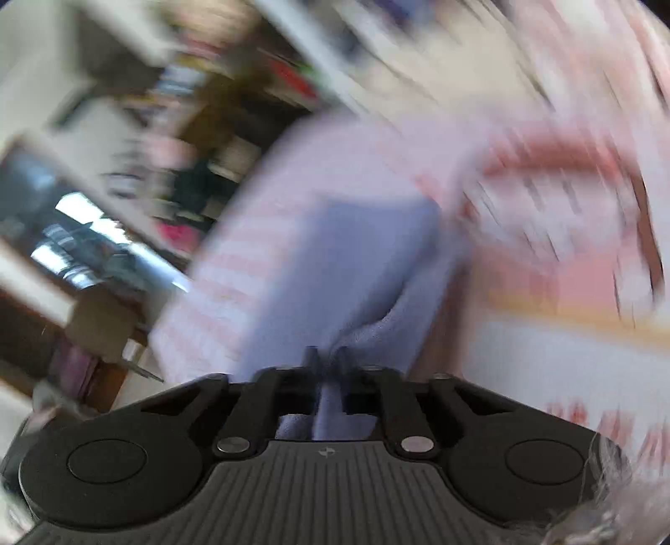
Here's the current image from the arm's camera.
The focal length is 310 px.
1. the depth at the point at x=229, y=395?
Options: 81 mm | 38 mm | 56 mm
81 mm
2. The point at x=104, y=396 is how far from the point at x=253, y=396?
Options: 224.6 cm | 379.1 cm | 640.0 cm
379.1 cm
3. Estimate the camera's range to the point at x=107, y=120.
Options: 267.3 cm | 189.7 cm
189.7 cm
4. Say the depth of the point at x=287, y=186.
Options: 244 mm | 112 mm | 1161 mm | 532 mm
532 mm
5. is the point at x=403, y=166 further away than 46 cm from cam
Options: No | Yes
No
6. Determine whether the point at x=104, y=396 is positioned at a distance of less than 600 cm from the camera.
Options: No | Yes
Yes
